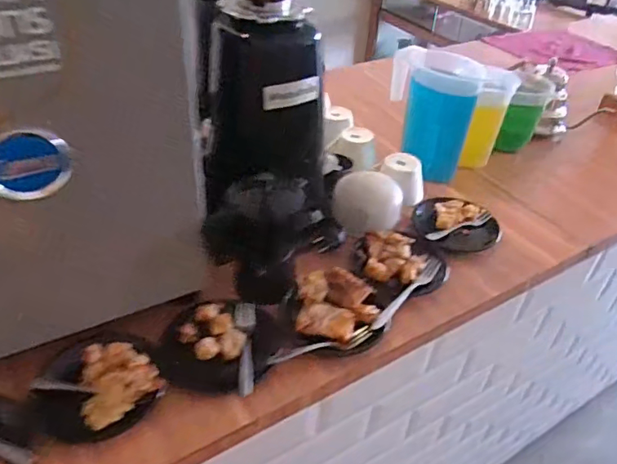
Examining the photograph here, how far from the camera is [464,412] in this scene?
1028mm

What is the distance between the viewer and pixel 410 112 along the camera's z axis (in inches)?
36.56

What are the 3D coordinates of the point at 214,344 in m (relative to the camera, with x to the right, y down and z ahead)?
(-0.116, 0.138, 0.635)

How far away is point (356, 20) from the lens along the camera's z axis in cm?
229.9

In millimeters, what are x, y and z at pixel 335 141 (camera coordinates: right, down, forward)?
(49, -168, 962)

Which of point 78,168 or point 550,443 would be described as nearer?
point 78,168

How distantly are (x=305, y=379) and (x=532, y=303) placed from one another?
0.455 m

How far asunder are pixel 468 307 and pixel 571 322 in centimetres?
47.4

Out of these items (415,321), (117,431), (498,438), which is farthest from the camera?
(498,438)

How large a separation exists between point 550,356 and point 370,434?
0.533 m

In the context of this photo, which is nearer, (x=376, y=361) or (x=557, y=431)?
(x=376, y=361)

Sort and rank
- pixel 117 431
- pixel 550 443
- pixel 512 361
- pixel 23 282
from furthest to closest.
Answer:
pixel 550 443 > pixel 512 361 > pixel 23 282 > pixel 117 431

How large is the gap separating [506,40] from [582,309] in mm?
1029

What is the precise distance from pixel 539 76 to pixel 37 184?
0.979 meters

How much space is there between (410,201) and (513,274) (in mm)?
210

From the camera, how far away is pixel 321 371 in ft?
2.066

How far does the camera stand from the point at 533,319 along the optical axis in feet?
2.997

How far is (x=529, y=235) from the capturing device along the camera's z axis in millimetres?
895

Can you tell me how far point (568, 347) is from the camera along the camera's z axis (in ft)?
3.793

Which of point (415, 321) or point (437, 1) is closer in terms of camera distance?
point (415, 321)

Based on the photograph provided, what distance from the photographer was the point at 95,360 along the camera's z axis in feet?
1.968

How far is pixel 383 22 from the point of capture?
93.11 inches

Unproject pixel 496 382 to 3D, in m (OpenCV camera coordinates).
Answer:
(0.376, 0.301, 1.031)
